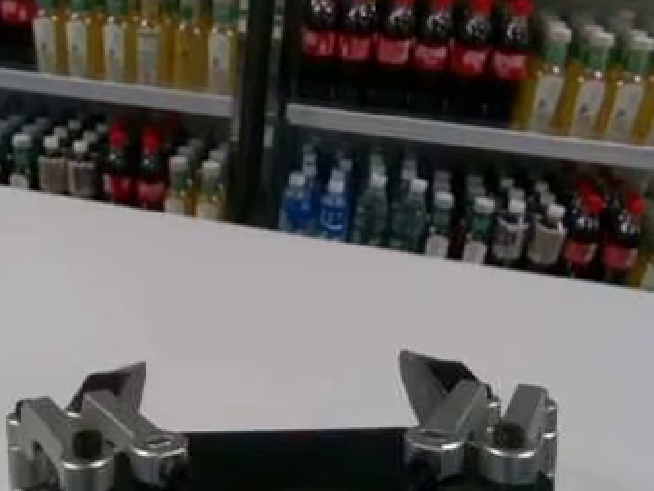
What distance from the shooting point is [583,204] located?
1.31 metres

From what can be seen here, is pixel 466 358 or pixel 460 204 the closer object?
pixel 466 358

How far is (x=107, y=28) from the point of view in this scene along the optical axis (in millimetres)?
1228

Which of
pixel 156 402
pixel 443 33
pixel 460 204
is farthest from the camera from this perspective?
pixel 460 204

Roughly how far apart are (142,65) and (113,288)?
2.943 ft

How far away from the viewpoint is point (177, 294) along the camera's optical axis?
475 millimetres

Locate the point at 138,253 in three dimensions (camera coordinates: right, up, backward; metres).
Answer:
(-0.156, -0.006, -0.519)

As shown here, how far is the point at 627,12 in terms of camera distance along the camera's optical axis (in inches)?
56.87

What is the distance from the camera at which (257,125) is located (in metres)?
1.20

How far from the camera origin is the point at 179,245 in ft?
1.78

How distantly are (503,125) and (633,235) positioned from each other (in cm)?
33.1

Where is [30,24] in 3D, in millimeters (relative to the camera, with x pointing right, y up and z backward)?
(-604, 449, -1242)

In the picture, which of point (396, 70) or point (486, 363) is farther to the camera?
point (396, 70)

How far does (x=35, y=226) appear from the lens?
0.53 m

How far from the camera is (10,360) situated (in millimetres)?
385

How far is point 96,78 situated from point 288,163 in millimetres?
434

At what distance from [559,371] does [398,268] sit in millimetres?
153

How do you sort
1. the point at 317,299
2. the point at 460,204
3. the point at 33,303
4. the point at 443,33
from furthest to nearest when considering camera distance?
the point at 460,204, the point at 443,33, the point at 317,299, the point at 33,303

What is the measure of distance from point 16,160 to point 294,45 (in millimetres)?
652

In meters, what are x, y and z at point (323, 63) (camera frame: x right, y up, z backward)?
(-0.011, 0.349, -1.231)

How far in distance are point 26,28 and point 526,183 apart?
3.613ft

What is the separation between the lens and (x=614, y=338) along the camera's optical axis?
1.662 feet

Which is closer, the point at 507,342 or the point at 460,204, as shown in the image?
the point at 507,342
